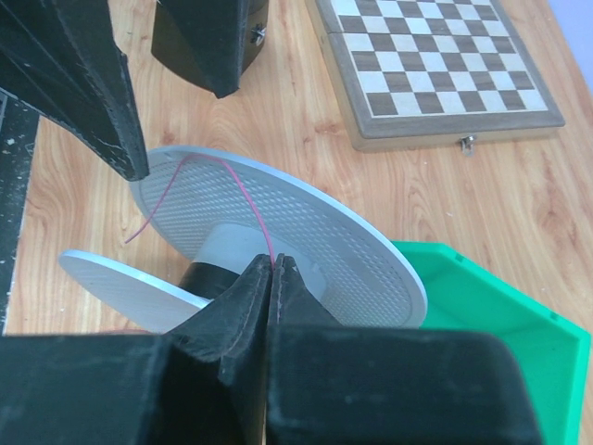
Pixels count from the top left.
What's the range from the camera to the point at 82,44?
99 millimetres
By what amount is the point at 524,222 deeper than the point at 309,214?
276 millimetres
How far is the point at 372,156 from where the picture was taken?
437 millimetres
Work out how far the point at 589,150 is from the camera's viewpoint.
534 millimetres
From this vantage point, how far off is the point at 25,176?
350 millimetres
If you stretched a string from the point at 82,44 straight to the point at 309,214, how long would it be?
110 millimetres
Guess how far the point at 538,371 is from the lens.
337 millimetres
